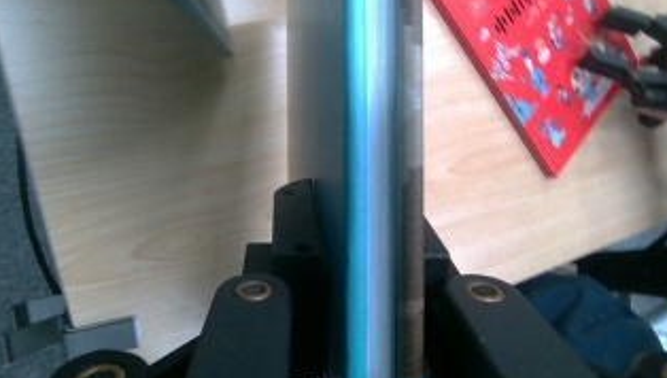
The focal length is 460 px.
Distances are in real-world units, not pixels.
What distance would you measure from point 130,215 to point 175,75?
0.10 meters

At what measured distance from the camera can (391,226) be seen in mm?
67

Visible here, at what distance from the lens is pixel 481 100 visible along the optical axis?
1.440ft

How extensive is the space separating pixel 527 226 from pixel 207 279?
32.3cm

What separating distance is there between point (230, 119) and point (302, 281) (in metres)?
0.26

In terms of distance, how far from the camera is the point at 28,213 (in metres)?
0.80

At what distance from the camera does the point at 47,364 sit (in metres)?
0.83

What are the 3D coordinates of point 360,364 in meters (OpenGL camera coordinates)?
(0.004, -0.025, -0.066)

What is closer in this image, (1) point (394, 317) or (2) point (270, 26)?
(1) point (394, 317)

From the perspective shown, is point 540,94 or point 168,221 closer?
point 168,221

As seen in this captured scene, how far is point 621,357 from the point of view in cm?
52.0

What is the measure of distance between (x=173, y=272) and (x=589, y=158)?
1.455ft

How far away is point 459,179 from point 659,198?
312mm

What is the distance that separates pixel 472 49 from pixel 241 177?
0.24m

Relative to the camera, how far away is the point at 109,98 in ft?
0.94

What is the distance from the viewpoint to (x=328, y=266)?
0.08 m

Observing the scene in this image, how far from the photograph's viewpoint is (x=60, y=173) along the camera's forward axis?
27.4 centimetres

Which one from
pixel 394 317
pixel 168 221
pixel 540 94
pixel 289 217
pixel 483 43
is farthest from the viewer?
pixel 540 94

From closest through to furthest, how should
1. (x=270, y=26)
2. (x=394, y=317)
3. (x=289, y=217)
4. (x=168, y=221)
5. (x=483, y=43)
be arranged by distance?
(x=394, y=317)
(x=289, y=217)
(x=168, y=221)
(x=270, y=26)
(x=483, y=43)

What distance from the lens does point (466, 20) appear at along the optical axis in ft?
1.35

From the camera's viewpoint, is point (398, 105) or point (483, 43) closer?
point (398, 105)

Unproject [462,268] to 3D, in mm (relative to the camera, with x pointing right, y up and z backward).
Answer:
(118, -74, -435)

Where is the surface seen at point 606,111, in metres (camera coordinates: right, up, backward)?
(0.292, 0.082, -0.526)
